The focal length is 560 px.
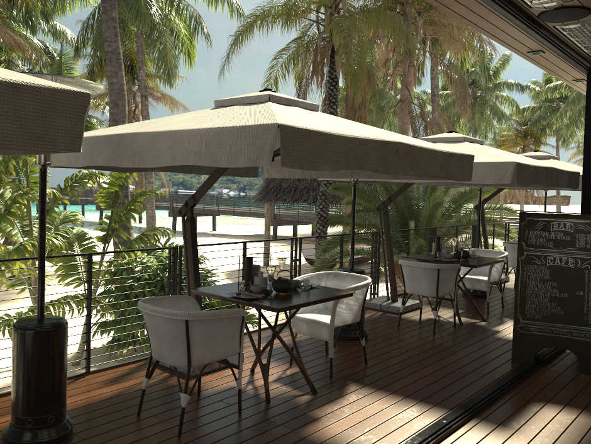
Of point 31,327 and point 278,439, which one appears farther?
point 278,439

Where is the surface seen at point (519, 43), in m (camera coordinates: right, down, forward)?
(2.10, -1.67, 5.20)

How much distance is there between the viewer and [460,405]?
13.4 feet

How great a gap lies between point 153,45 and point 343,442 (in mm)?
20544

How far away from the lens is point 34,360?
127 inches

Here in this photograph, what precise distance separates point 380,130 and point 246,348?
249cm

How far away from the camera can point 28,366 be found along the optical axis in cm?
323

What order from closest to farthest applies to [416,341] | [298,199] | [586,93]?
[416,341]
[586,93]
[298,199]

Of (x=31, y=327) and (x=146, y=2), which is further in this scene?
(x=146, y=2)

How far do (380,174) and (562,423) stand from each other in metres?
2.41

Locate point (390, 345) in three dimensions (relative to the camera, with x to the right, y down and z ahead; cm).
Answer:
(96, 125, 570)

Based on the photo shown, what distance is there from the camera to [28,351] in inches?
127

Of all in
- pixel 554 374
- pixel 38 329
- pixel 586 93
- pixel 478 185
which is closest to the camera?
pixel 38 329

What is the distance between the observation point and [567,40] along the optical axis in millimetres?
5072

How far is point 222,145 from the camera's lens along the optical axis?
2.94m

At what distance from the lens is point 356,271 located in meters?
5.81

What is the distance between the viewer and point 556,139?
52.8m

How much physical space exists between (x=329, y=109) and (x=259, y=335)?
10.3 metres

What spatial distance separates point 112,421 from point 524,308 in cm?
374

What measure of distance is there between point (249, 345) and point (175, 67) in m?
20.9

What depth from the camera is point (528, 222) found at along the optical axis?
214 inches

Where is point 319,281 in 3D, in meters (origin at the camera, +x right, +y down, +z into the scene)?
(0.22, 0.56, 5.24)

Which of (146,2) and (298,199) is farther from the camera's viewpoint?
(298,199)
